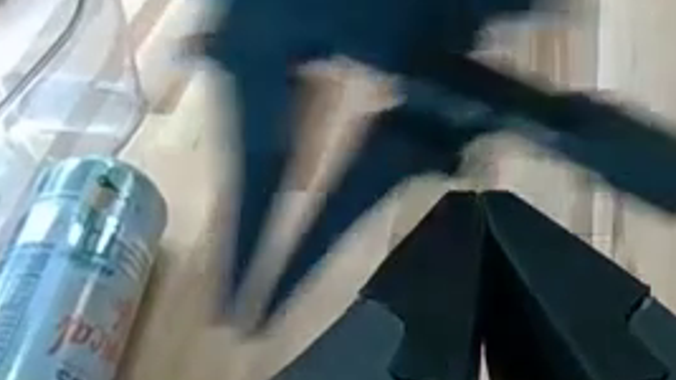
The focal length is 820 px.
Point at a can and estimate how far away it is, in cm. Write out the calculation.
Position in the image: (67, 279)
Endpoints: (0, 261), (138, 310)
Size in the image = sqrt((138 - 0)**2 + (310 - 261)**2) = 146 px
Physical size ~ 5.4 cm
Distance = focal length * physical size / size in the image = 820 * 5.4 / 146 = 30.3 cm
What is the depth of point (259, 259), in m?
0.224
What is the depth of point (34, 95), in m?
0.464
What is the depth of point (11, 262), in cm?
30.7
